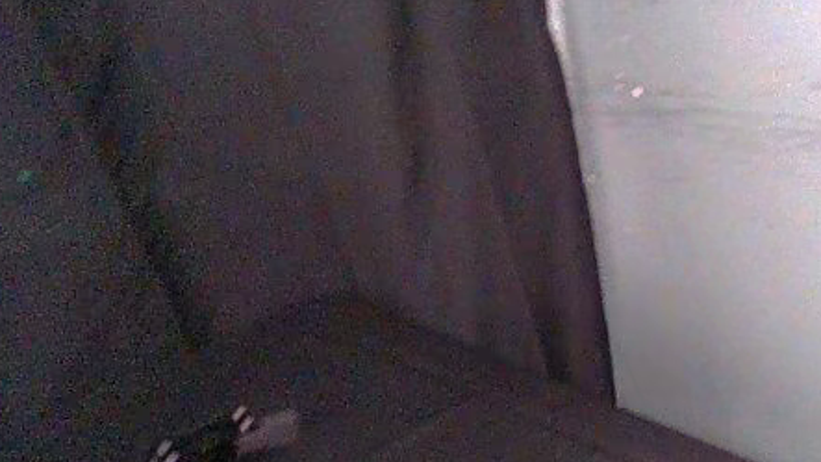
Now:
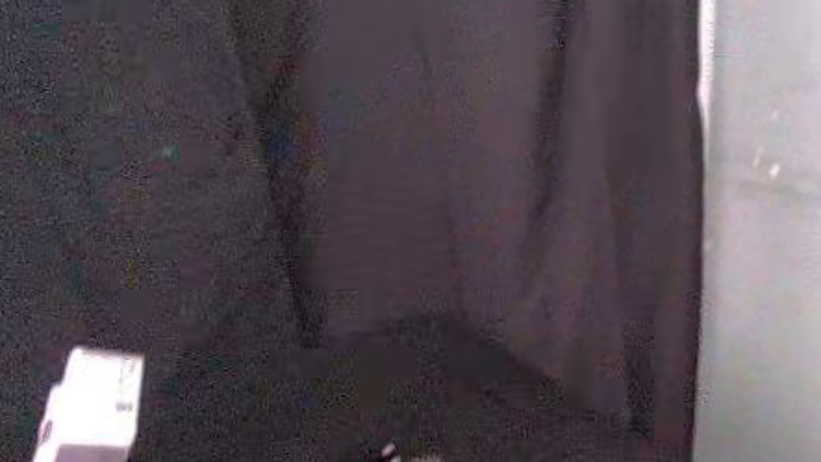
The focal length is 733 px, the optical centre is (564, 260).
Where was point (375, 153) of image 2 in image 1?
[225, 134]
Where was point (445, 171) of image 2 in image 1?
[306, 143]
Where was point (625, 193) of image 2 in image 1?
[498, 140]
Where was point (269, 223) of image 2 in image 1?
[122, 223]
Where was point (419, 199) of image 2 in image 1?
[284, 176]
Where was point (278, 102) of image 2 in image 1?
[105, 94]
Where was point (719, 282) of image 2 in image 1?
[609, 215]
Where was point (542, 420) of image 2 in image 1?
[433, 372]
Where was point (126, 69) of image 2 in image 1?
out of view
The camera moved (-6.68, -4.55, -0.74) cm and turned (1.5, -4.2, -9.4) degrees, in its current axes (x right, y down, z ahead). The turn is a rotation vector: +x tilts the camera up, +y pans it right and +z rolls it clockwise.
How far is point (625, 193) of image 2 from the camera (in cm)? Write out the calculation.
Same point in image 1: (498, 140)
Lens distortion: small
With the camera's turn undone = (498, 140) rotated by (-1.5, 4.2, 9.4) degrees = (571, 155)
Shift in x = 571 - 625 = -54 px
Pixels from centre = 571 - 564 = 7 px
Depth = (focal length * move right - pixels from centre * move ahead) / shift = (733 * (-6.68) - 7 * (-0.74)) / (-54) = (-4896.44 - (-5.18)) / (-54) = -4891.26 / (-54) = 90.6 cm
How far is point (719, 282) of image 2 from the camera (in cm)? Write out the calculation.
Same point in image 1: (609, 215)
Lens distortion: small
With the camera's turn undone = (609, 215) rotated by (-1.5, 4.2, 9.4) degrees = (668, 246)
Shift in x = 668 - 719 = -51 px
Pixels from centre = 668 - 564 = 104 px
Depth = (focal length * move right - pixels from centre * move ahead) / shift = (733 * (-6.68) - 104 * (-0.74)) / (-51) = (-4896.44 - (-76.96)) / (-51) = -4819.48 / (-51) = 94.5 cm
